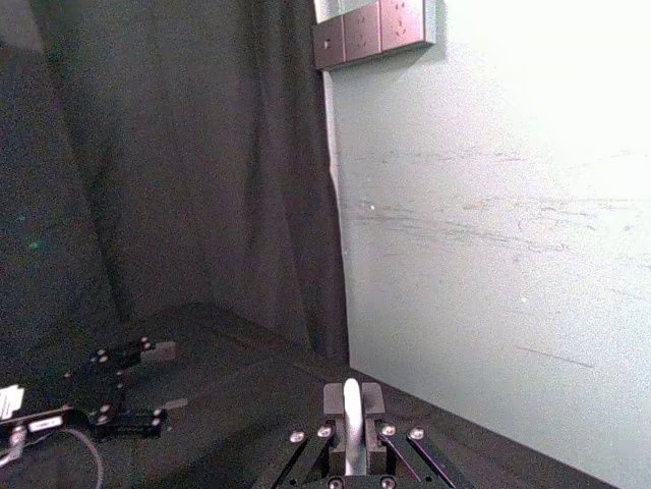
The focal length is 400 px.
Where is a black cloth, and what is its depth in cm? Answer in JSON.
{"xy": [193, 99], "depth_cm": 78.9}
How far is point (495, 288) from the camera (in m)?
0.718
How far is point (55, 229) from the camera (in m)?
0.703
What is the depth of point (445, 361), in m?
0.829
